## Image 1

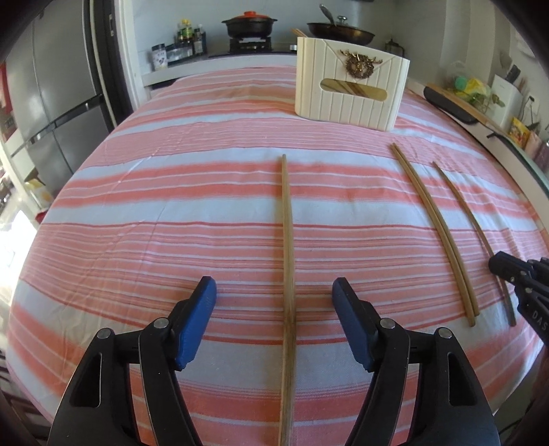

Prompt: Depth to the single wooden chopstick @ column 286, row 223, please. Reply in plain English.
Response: Along the camera's viewing axis, the single wooden chopstick @ column 286, row 223 is 15.3 centimetres out.

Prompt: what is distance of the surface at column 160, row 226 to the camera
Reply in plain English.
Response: Relative to the camera, the surface at column 160, row 226 sits at a depth of 15.0 centimetres.

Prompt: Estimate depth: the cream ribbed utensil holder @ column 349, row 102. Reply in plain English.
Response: The cream ribbed utensil holder @ column 349, row 102 sits 24.5 centimetres from the camera.

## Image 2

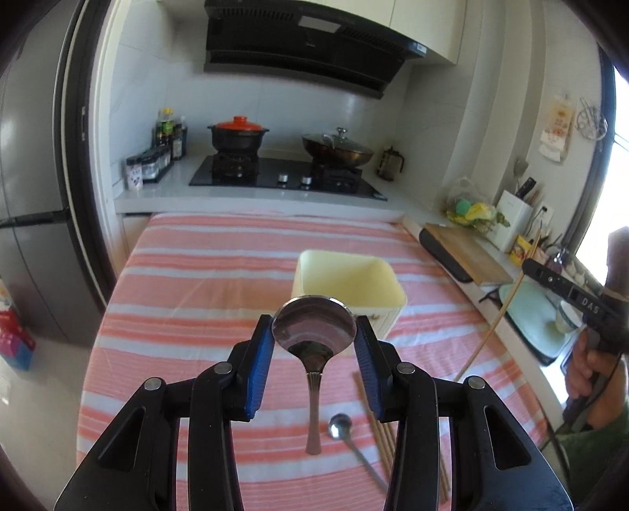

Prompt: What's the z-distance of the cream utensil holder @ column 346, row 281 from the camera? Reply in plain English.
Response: The cream utensil holder @ column 346, row 281 lies at roughly 43.0 centimetres from the camera.

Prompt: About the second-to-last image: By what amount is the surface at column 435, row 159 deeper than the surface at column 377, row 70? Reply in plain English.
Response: The range offset of the surface at column 435, row 159 beyond the surface at column 377, row 70 is 3.5 centimetres.

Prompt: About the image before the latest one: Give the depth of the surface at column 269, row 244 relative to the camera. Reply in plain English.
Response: The distance from the camera to the surface at column 269, row 244 comes out to 14.1 centimetres.

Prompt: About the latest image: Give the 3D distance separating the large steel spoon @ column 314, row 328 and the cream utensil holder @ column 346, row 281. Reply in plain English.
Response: Measured in 3D, the distance from the large steel spoon @ column 314, row 328 to the cream utensil holder @ column 346, row 281 is 32.4 centimetres.

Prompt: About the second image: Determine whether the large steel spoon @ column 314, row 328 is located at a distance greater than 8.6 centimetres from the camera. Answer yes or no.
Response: yes

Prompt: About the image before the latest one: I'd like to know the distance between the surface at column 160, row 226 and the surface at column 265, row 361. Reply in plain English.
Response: The estimated distance from the surface at column 265, row 361 to the surface at column 160, row 226 is 12.2 centimetres.

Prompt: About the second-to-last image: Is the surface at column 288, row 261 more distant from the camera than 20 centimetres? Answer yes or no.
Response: no

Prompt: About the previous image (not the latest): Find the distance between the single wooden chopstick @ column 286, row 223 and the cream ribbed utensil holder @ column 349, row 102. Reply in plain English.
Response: A string stretched from the single wooden chopstick @ column 286, row 223 to the cream ribbed utensil holder @ column 349, row 102 would measure 21.7 centimetres.

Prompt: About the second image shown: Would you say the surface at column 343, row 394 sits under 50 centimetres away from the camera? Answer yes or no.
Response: yes

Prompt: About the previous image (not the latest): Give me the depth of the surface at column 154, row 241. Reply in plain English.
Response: From where the picture was taken, the surface at column 154, row 241 is about 14.0 centimetres away.

